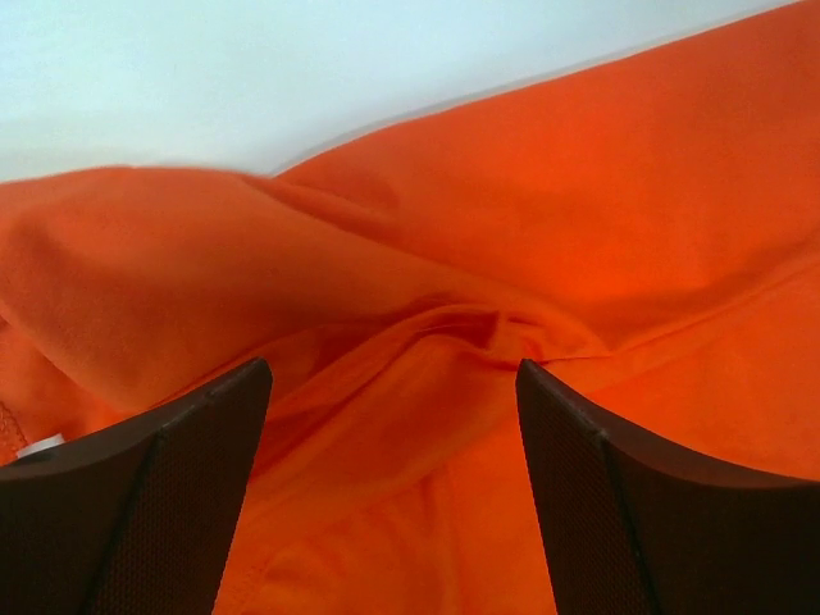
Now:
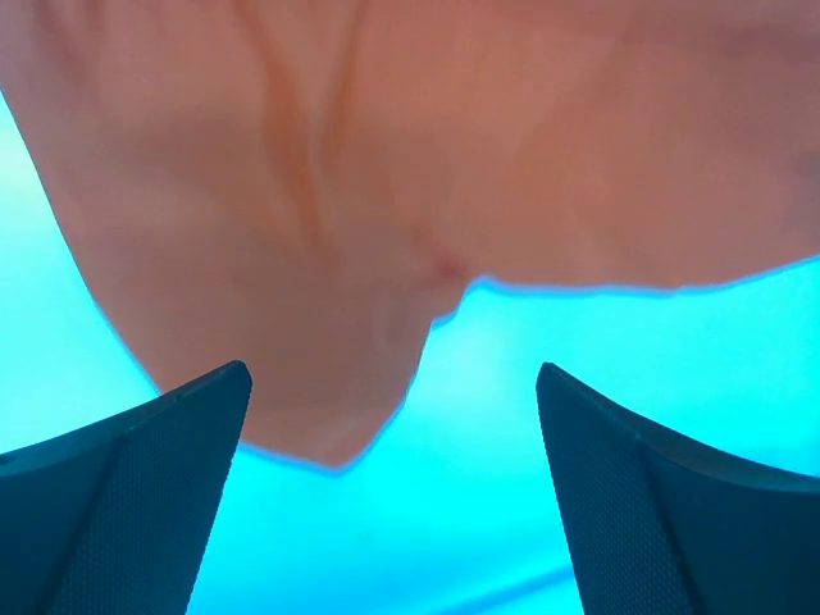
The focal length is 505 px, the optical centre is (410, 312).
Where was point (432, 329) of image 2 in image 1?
out of view
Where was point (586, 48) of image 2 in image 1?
[669, 389]
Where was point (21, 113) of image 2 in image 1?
out of view
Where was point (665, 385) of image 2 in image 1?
out of view
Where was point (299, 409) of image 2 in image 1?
out of view
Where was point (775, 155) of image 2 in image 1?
out of view
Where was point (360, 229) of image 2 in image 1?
out of view
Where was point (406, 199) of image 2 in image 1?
out of view
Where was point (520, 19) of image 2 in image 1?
hidden
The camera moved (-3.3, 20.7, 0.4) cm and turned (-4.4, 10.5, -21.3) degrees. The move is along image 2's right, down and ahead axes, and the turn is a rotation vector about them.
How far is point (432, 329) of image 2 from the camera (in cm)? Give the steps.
Same point in image 1: out of view, so can't triangulate
Depth ≈ 29.3 cm
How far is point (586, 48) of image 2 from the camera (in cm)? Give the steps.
Same point in image 1: (669, 389)
Lens distortion: small
With the camera's turn undone = (669, 389) rotated by (4.4, -10.5, 21.3) degrees = (526, 412)
Parallax in y = 412 - 48 = 364 px
Pixels from centre = 412 - 312 = 100 px
Depth = (focal length · move down - pixels from centre · move ahead) / parallax = (505 · 20.7 - 100 · 0.4) / 364 = (10453.5 - 40) / 364 = 10413.5 / 364 = 28.6 cm
